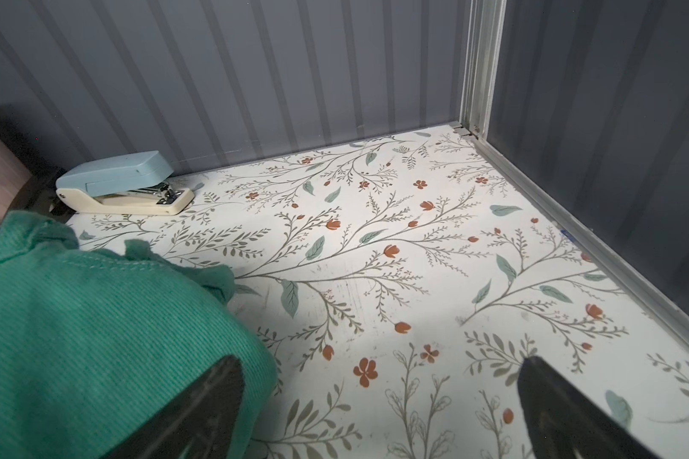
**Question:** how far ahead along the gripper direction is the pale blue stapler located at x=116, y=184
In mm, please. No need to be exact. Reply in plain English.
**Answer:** Looks like 241mm.

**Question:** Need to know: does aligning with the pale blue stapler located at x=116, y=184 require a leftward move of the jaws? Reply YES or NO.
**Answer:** YES

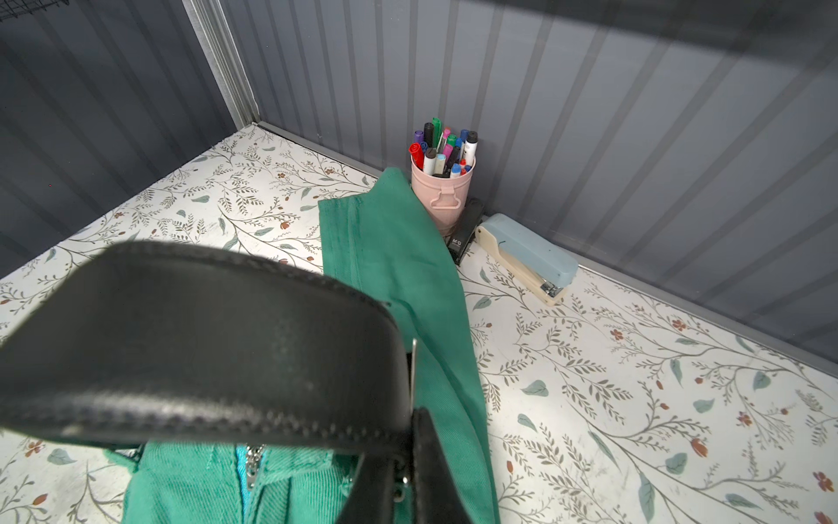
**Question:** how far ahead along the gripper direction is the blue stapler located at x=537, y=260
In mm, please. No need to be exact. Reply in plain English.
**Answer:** Looks like 295mm.

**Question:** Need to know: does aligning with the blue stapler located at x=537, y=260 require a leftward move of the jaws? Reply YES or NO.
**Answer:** NO

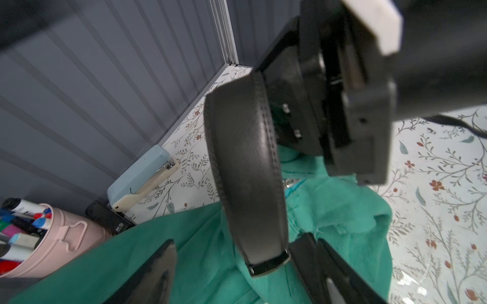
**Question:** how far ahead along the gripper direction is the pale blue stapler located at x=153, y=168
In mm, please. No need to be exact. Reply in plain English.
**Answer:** Looks like 247mm.

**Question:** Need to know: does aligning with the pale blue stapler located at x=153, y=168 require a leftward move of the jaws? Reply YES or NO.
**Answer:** YES

